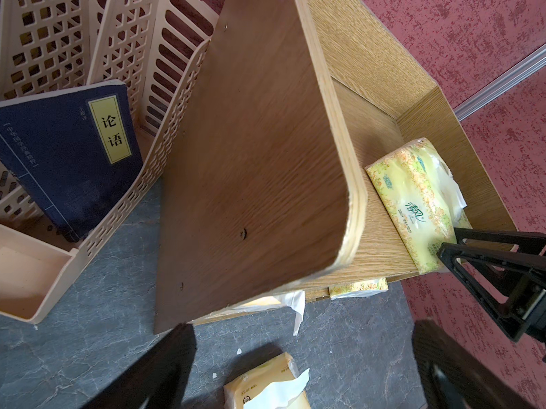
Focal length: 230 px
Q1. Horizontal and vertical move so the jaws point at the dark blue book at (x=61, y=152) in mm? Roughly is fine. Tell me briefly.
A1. Roughly 282 mm left and 16 mm up.

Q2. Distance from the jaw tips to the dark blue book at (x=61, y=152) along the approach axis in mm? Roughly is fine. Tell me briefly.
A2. Roughly 200 mm ahead of the tips.

